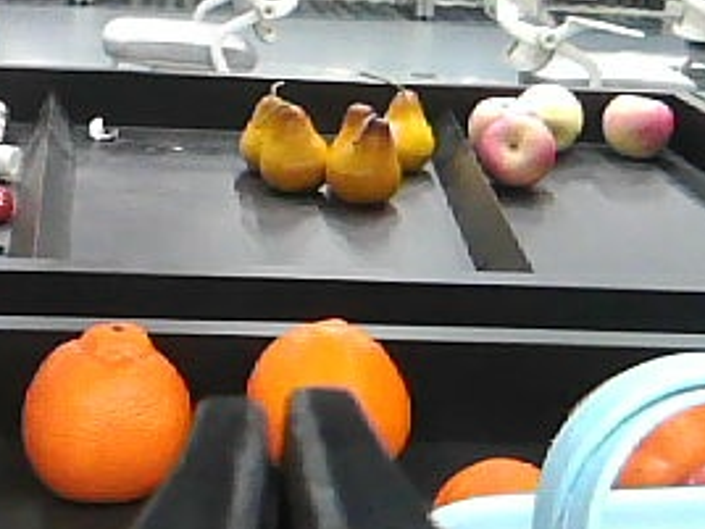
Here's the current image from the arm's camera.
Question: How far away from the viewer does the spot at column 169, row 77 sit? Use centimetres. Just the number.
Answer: 151.1

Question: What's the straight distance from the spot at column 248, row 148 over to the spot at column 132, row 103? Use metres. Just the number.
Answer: 0.216

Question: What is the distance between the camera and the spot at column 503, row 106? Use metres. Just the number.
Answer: 1.481

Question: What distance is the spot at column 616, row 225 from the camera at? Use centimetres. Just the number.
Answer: 130.4

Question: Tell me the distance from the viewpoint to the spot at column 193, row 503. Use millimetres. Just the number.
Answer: 96

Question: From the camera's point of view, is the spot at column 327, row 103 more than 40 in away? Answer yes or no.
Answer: yes

